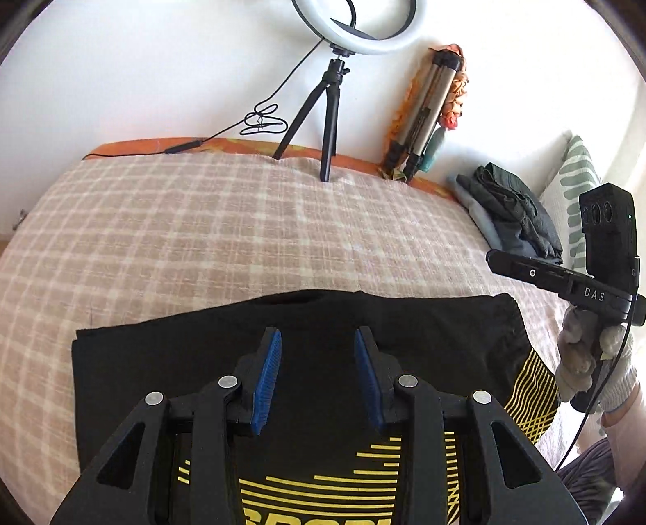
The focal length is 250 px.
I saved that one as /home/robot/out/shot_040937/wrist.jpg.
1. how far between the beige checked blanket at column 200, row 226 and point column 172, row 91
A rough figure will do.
0.33 m.
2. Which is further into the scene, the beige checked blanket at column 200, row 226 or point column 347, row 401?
The beige checked blanket at column 200, row 226.
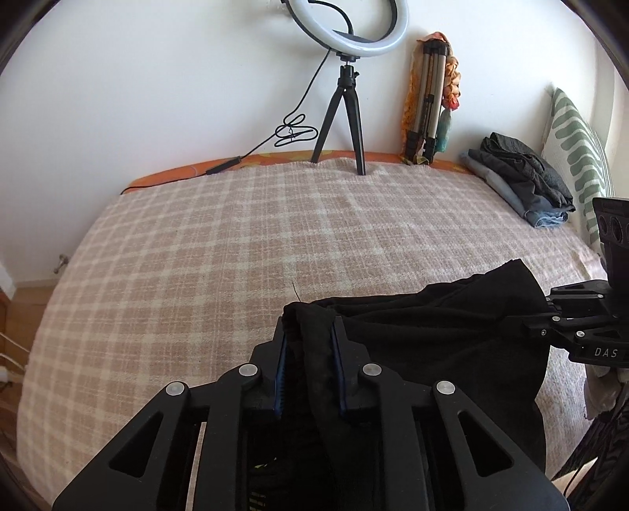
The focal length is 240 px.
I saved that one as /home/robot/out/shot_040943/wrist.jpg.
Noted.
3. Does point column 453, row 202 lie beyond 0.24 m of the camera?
Yes.
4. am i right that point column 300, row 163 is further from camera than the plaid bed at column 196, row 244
Yes.
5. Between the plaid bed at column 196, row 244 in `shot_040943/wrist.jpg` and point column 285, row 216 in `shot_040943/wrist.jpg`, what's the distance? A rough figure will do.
0.11 m.
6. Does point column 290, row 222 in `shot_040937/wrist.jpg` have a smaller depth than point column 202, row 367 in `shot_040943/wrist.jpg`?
No.
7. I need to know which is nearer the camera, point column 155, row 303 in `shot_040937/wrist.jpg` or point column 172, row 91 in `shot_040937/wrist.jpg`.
Point column 155, row 303 in `shot_040937/wrist.jpg`.
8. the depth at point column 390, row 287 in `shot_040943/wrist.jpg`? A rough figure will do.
0.22 m.
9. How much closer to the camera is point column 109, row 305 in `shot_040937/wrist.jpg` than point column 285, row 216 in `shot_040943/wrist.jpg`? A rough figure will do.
0.14 m.
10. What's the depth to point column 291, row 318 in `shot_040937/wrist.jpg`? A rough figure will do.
0.20 m.
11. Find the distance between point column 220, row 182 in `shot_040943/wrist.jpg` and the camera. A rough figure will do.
0.37 m.
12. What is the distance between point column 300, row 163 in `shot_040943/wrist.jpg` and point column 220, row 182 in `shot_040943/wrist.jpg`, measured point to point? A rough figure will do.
0.14 m.
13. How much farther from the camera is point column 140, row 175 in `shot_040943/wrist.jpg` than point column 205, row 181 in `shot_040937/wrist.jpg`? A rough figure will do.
0.14 m.
